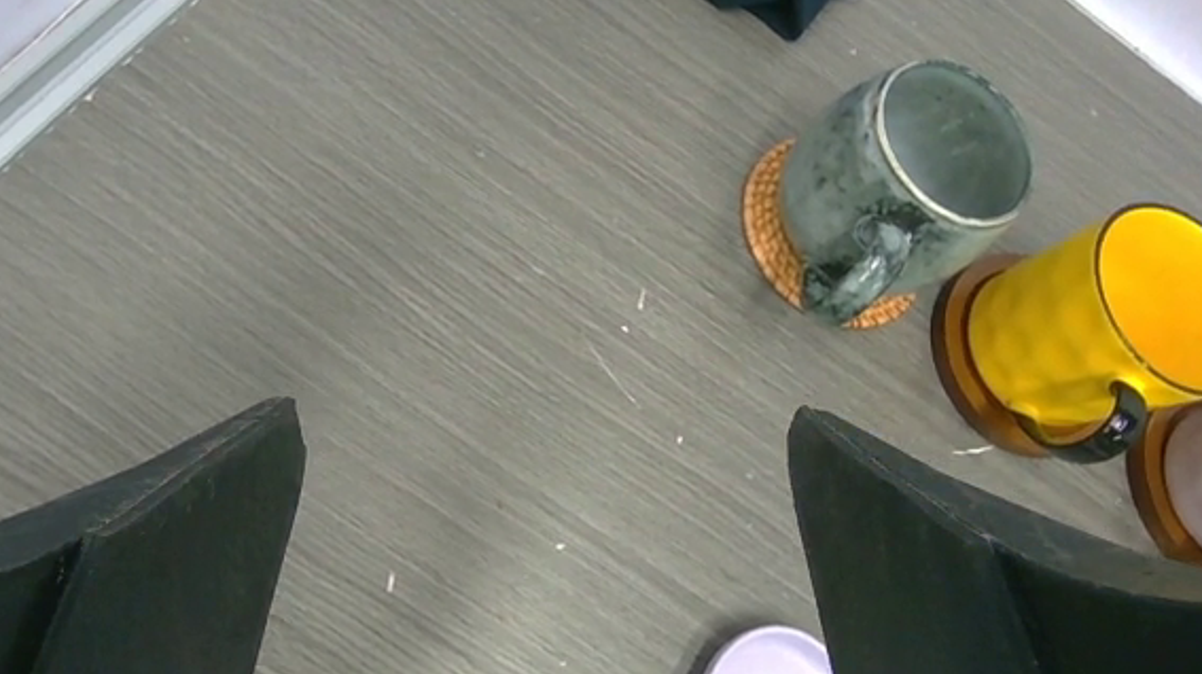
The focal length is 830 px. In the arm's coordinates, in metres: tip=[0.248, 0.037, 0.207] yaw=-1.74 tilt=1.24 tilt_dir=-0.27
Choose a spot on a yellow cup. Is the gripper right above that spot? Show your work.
Yellow cup: at (1067, 304)
Going straight down, the gripper lands at: (404, 535)
Offset right in the picture ≈ 0.266 m
Offset up in the picture ≈ 0.098 m
Picture right, in the arm's axes = (cos(yaw), sin(yaw)) = (cos(-1.74), sin(-1.74)) = (-0.168, -0.986)
Picture up, in the arm's axes = (-sin(yaw), cos(yaw)) = (0.986, -0.168)
Move = offset right × picture right + offset up × picture up = 0.266 × (-0.168, -0.986) + 0.098 × (0.986, -0.168) = (0.052, -0.279) m
Target = tip + move = (0.248, 0.037) + (0.052, -0.279) = (0.300, -0.242) m
Length of the move = √(0.052² + (-0.279)²) = 0.284 m
Lined up (within 0.02 m)? 0.284 ≥ 0.02, so no
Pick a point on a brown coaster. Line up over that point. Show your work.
Brown coaster: at (774, 253)
Going straight down, the gripper lands at: (404, 535)
Offset right in the picture ≈ 0.171 m
Offset up in the picture ≈ 0.141 m
Picture right, in the arm's axes = (cos(yaw), sin(yaw)) = (cos(-1.74), sin(-1.74)) = (-0.168, -0.986)
Picture up, in the arm's axes = (-sin(yaw), cos(yaw)) = (0.986, -0.168)
Move = offset right × picture right + offset up × picture up = 0.171 × (-0.168, -0.986) + 0.141 × (0.986, -0.168) = (0.110, -0.192) m
Target = tip + move = (0.248, 0.037) + (0.110, -0.192) = (0.358, -0.155) m
Length of the move = √(0.110² + (-0.192)²) = 0.221 m
Already lined up (within 0.02 m)? 0.221 ≥ 0.02, so no
